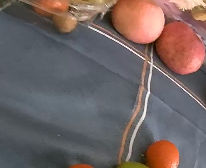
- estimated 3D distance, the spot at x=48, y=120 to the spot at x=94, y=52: 9.7 centimetres.
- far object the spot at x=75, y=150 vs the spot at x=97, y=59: The spot at x=97, y=59.
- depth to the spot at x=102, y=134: 16.5 centimetres.
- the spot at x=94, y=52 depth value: 20.7 centimetres.
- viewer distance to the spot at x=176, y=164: 15.6 centimetres.
